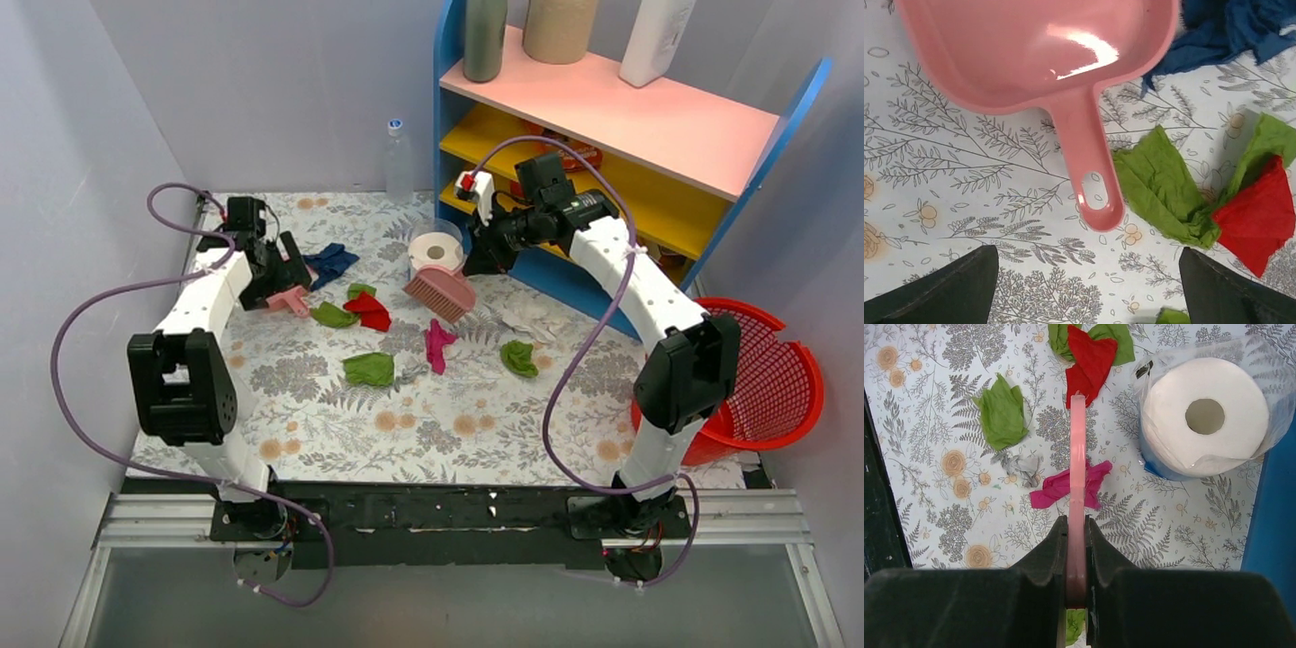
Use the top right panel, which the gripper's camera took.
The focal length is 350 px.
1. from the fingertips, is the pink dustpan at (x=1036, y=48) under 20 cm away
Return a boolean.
True
